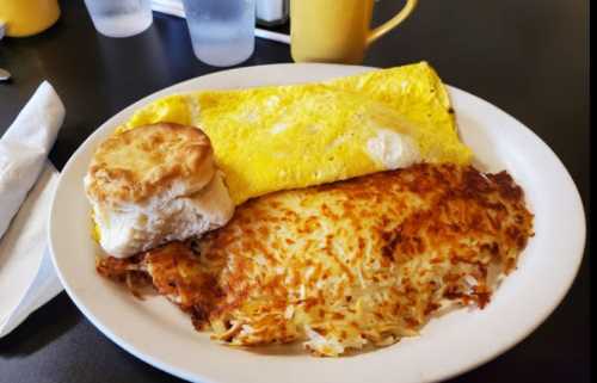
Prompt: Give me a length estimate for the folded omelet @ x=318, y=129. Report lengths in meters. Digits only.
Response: 0.208

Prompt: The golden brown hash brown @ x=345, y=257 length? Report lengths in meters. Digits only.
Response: 0.237

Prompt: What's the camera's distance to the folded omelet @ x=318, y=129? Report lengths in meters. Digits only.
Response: 0.519

